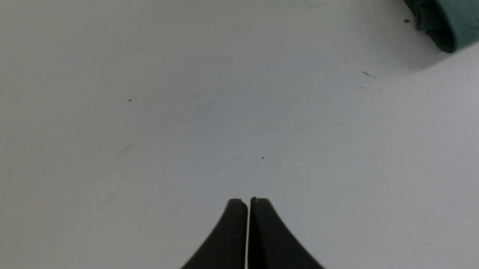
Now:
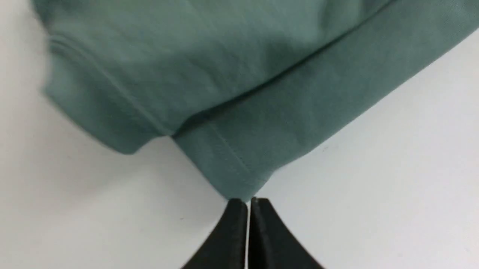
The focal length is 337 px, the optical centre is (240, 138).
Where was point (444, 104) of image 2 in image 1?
out of view
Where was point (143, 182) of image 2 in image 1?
[326, 34]
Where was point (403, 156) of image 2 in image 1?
out of view
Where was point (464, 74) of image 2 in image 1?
out of view
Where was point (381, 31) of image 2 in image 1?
out of view
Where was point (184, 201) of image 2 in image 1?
[350, 51]
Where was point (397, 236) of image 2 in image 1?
out of view
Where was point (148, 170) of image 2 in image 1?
[331, 27]
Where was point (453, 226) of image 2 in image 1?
out of view
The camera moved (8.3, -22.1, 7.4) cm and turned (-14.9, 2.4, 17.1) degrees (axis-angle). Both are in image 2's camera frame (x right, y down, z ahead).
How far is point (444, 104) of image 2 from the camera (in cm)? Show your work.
Match in image 1: out of view, so can't triangulate
Estimated depth ≈ 17.8 cm
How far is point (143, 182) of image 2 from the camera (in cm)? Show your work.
Match in image 1: (326, 34)
Lens distortion: small
Corrected for the turn = (326, 34) rotated by (14.9, -2.4, -17.1) degrees = (269, -93)
Shift in y = -93 - 182 = -275 px
Pixels from centre = -93 - 138 = -231 px
Depth = (focal length * move down - pixels from centre * move ahead) / shift = (337 * (-22.1) - (-231) * 7.4) / (-275) = (-7447.7 - (-1709.4)) / (-275) = -5738.3 / (-275) = 20.9 cm
